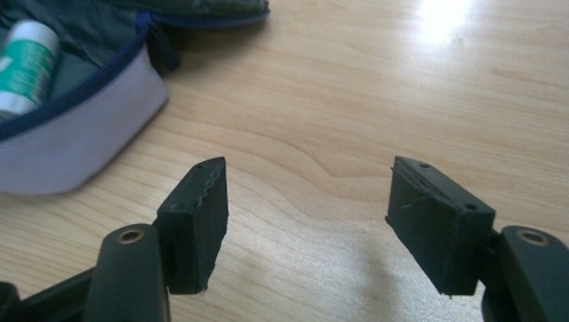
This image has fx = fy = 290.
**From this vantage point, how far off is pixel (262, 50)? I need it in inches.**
8.3 in

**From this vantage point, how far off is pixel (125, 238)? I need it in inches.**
2.6 in

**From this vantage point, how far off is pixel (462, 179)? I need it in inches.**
5.5 in

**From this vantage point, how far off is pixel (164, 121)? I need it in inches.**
6.9 in

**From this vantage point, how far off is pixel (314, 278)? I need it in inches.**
4.7 in

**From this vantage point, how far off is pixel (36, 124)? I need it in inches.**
4.8 in

